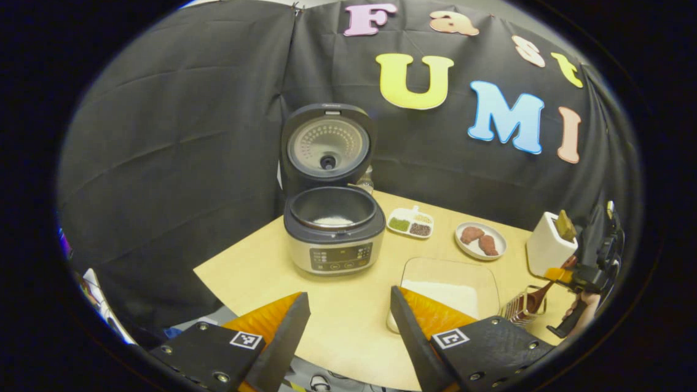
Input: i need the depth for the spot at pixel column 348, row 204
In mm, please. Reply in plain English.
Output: In camera coordinates, the spot at pixel column 348, row 204 has a depth of 567 millimeters.
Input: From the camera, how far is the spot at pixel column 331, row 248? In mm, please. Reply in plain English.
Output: Relative to the camera, the spot at pixel column 331, row 248 sits at a depth of 378 millimeters.
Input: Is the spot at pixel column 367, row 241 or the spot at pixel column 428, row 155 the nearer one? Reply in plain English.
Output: Comparing the spot at pixel column 367, row 241 and the spot at pixel column 428, row 155, the smaller distance from the camera belongs to the spot at pixel column 367, row 241.
